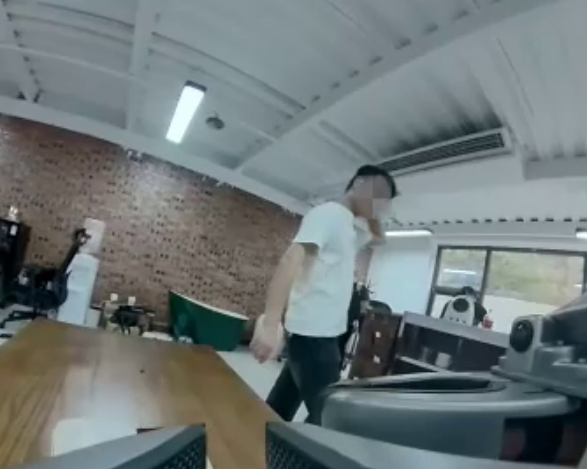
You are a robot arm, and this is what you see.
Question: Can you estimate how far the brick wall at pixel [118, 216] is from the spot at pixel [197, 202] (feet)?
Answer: 3.7

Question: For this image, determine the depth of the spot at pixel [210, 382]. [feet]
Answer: 1.8

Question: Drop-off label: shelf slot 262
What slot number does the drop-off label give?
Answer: The label gives slot number 262.

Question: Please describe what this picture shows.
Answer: A person in a white t-shirt and dark trousers walks through a room with a brick wall, a wooden table, a green tub-like object and some grey and black equipment in the foreground.

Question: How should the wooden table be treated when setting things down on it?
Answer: Place items gently, avoid scratching it.

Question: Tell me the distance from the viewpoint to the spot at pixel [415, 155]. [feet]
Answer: 8.7

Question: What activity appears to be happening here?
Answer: A person walking past a table.

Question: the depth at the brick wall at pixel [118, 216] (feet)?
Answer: 9.8

